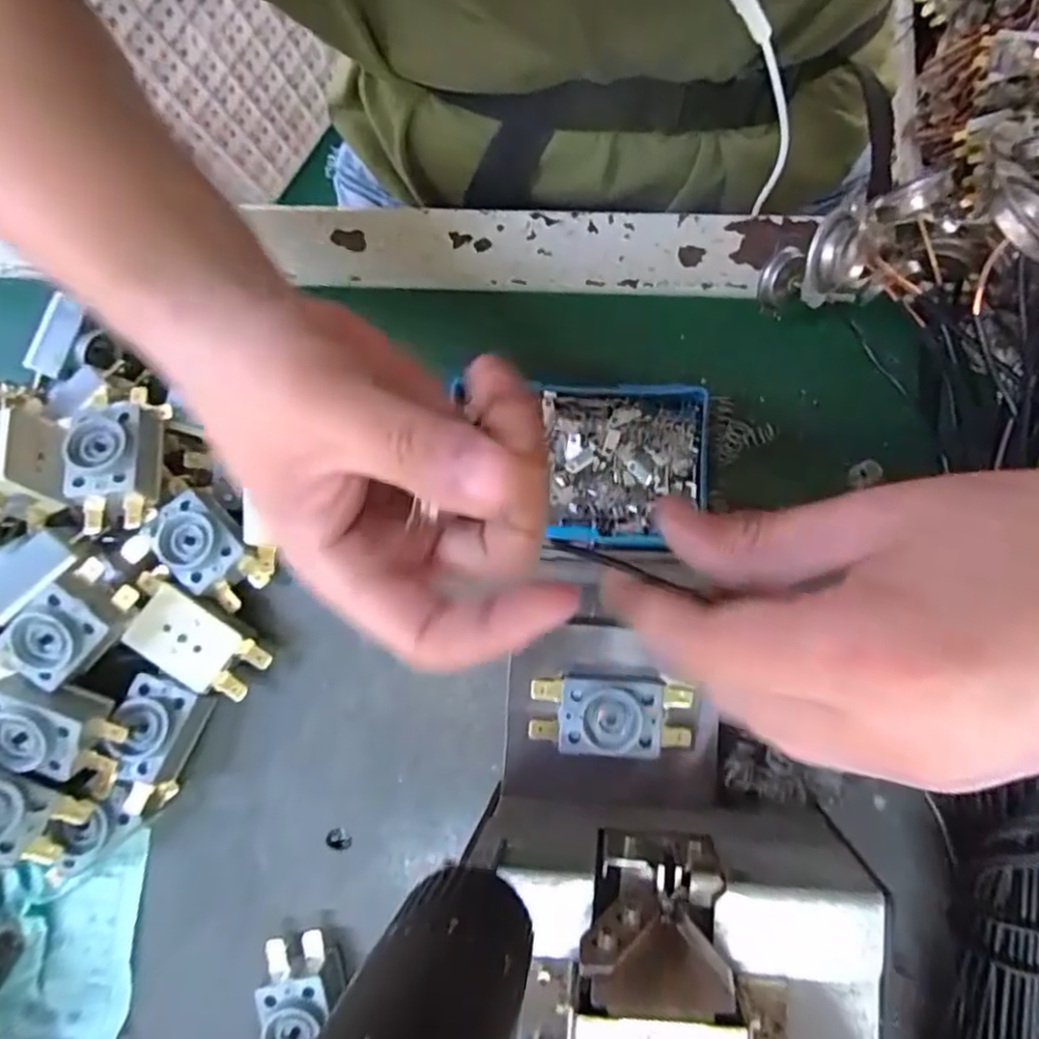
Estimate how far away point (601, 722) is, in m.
0.242
